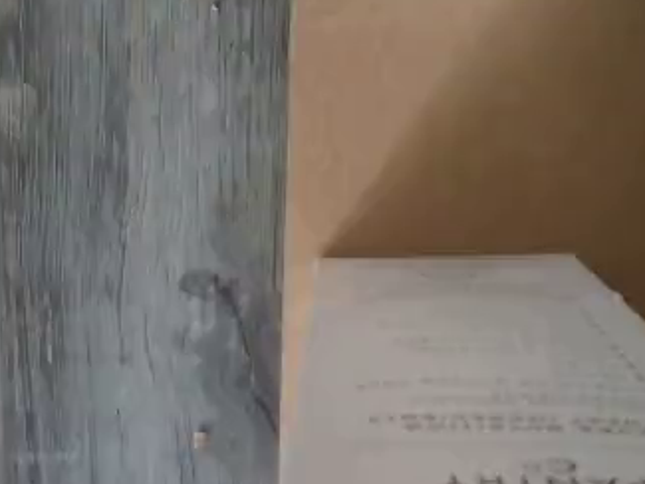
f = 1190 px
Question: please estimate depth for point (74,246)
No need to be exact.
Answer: About 372mm.

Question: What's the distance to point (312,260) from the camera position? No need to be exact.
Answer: About 304mm.

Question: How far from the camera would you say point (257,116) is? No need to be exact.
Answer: About 366mm.

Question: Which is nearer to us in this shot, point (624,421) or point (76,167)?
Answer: Point (624,421).

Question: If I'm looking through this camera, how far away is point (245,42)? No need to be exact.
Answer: About 362mm.

